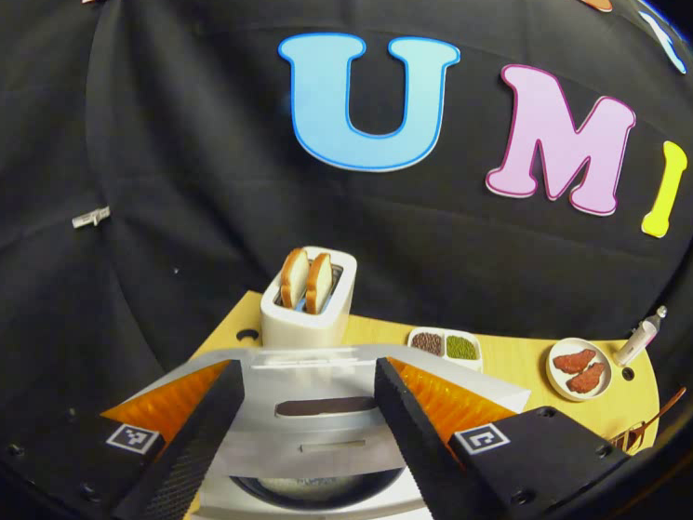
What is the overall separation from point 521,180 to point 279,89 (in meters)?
0.469

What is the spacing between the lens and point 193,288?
2.211ft

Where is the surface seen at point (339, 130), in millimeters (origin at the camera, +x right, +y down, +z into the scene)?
(-7, -245, 455)

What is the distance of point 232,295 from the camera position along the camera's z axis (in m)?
0.667

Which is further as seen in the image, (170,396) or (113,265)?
(113,265)

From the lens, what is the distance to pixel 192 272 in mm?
647

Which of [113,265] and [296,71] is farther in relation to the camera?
[113,265]

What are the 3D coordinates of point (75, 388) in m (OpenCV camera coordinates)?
(-0.731, 0.448, 0.495)

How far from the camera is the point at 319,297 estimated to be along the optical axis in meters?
0.407

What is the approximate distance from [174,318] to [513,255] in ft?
2.866

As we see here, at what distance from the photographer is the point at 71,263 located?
48.3 cm

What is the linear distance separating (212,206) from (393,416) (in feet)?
1.841

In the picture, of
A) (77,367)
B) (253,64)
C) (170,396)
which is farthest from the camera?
(77,367)

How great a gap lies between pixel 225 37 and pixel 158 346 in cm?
100.8

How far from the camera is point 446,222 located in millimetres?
523

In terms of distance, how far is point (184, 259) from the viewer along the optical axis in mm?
629

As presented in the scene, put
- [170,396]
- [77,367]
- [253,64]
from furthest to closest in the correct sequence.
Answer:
[77,367], [253,64], [170,396]

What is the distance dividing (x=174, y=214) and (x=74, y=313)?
1.375 feet

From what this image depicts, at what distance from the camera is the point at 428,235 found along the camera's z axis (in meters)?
0.540

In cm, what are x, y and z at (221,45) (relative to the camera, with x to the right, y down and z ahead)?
(-21.2, -44.6, 37.1)

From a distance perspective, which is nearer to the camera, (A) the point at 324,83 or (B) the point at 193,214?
(A) the point at 324,83

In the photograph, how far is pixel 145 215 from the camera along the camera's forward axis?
572mm

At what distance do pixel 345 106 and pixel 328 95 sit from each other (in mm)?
36
